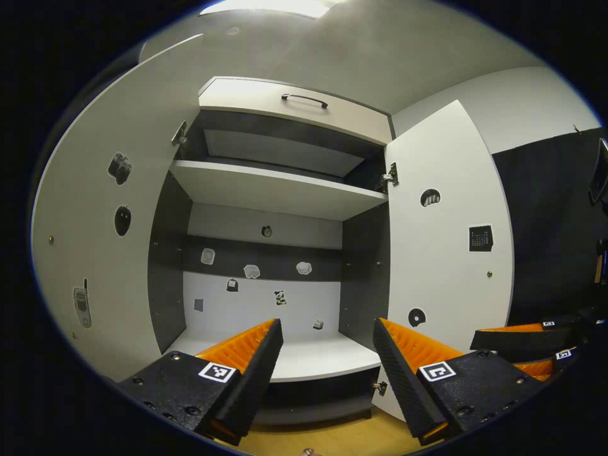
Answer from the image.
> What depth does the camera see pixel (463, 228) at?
22.8 cm
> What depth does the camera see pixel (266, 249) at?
60.7 cm
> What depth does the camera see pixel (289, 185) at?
40.0 cm
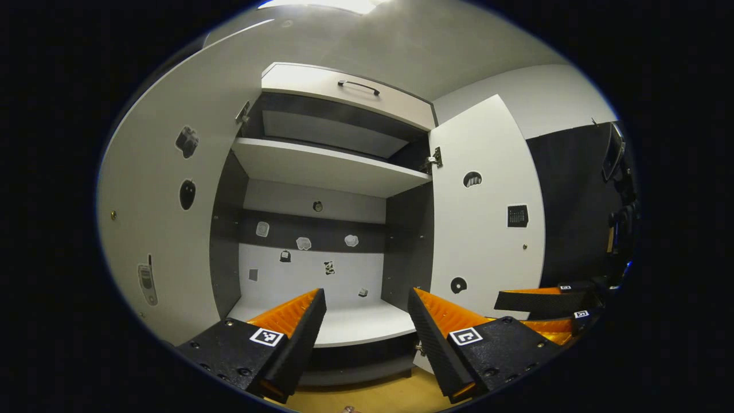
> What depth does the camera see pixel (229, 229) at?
34.6 cm
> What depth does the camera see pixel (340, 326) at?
37.1 cm
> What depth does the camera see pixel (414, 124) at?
43.9 cm
